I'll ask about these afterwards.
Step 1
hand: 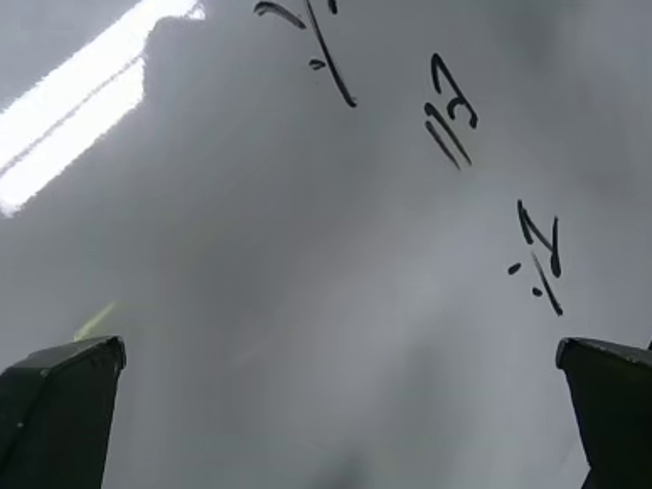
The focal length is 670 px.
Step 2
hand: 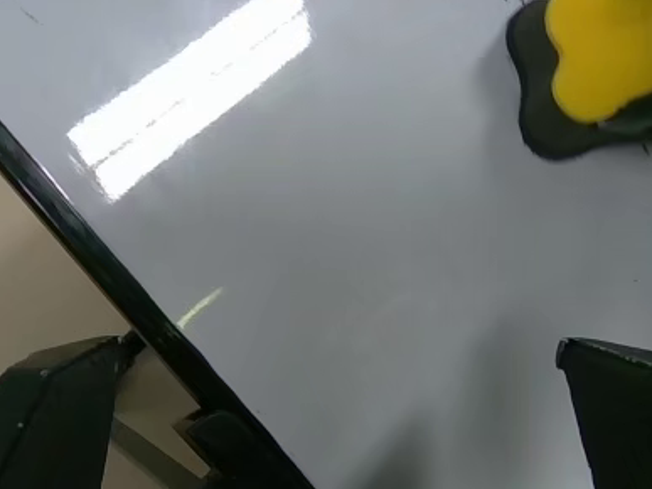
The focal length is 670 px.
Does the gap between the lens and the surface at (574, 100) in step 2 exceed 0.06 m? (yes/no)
yes

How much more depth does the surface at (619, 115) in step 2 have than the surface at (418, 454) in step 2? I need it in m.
about 0.024 m

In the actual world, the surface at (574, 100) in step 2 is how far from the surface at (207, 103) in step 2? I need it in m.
about 0.070 m

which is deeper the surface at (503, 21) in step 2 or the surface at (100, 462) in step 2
the surface at (503, 21) in step 2

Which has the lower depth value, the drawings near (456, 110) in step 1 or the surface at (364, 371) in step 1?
the surface at (364, 371) in step 1

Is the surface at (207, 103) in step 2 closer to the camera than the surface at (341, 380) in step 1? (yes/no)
yes

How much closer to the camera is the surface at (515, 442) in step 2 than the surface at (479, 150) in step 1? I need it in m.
0.047 m

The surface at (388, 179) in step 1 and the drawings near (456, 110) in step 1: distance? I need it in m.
about 0.029 m

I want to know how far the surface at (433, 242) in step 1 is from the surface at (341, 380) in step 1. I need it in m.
about 0.040 m

